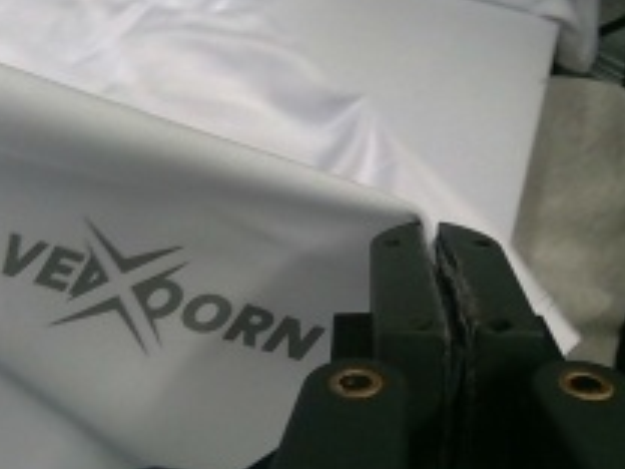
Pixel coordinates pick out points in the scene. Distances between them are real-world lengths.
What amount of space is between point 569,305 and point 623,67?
117.2cm

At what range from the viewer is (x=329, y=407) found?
0.07 meters

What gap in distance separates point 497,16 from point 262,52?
0.11m

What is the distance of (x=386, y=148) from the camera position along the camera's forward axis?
202 millimetres

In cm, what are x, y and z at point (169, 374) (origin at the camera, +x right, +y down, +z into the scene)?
(-2.9, 2.9, 13.8)

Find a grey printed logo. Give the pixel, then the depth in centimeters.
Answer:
(157, 296), 14.0 centimeters

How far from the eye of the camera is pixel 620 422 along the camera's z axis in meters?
0.06

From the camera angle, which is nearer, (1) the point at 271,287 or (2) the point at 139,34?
(1) the point at 271,287

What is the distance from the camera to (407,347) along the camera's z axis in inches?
3.13

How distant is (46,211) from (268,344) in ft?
0.17

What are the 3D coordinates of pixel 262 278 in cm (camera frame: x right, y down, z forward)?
(-1.0, 0.9, 14.2)

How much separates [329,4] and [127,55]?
82 mm

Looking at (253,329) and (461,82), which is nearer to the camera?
(253,329)

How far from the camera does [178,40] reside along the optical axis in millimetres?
204

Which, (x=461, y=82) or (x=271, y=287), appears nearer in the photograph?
(x=271, y=287)

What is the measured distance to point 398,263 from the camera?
100mm

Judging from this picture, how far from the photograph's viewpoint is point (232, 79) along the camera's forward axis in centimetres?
20.1

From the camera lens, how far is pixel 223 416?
0.454 ft
